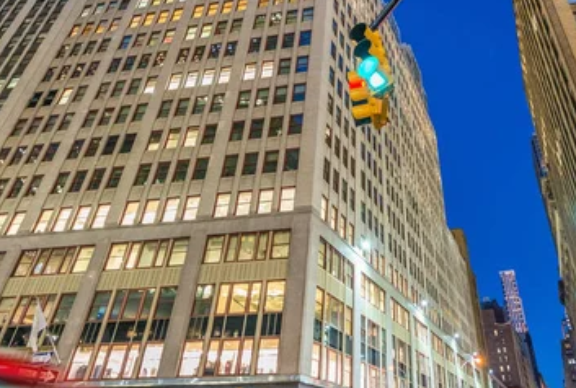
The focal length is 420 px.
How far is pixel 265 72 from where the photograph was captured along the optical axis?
4197 centimetres

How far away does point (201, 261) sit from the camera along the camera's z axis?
30.5 m

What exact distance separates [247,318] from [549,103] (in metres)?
45.9

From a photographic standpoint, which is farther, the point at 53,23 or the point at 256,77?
the point at 53,23

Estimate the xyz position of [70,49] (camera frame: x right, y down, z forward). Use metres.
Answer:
(-23.45, -15.76, 54.56)

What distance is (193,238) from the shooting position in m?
31.8

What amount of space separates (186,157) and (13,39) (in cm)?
3990

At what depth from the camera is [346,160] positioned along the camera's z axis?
4002 cm

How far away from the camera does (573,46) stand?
1316 inches

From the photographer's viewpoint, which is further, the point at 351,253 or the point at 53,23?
the point at 53,23

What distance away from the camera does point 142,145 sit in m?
40.1

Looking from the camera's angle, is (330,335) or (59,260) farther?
(59,260)

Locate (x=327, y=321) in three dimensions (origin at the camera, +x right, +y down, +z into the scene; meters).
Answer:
(2.83, 8.94, 28.45)

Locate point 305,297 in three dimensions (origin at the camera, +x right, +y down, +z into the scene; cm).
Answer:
(128, 665, 2646)

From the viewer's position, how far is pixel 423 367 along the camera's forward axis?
43.9m

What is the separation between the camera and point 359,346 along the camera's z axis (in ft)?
104

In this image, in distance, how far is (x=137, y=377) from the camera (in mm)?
27070

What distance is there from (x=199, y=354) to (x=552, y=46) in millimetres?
42423

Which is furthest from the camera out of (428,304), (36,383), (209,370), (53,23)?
(53,23)

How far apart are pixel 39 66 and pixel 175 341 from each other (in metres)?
39.6

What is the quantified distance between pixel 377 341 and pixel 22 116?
137 feet

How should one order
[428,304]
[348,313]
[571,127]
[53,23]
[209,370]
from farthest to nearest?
[53,23]
[428,304]
[571,127]
[348,313]
[209,370]

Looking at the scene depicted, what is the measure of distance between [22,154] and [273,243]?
28441mm
